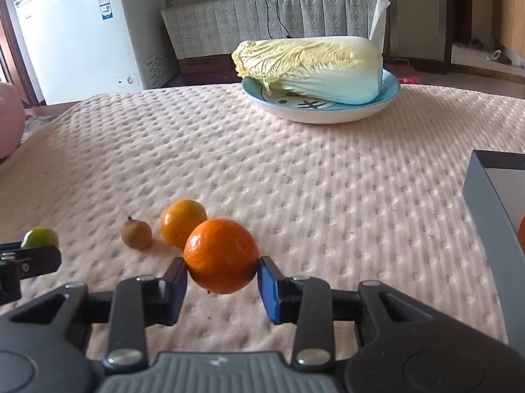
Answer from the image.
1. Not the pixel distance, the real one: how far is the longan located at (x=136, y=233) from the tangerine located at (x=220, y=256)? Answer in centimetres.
About 11.6 cm.
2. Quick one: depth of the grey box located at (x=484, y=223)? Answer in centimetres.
About 17.3 cm.
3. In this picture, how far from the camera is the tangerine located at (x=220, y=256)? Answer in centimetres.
About 13.2 cm.
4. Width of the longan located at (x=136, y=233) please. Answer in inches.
About 1.0 in.
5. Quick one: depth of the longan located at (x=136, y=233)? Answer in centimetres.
About 23.0 cm.
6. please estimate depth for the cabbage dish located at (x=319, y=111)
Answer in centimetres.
About 30.7 cm.
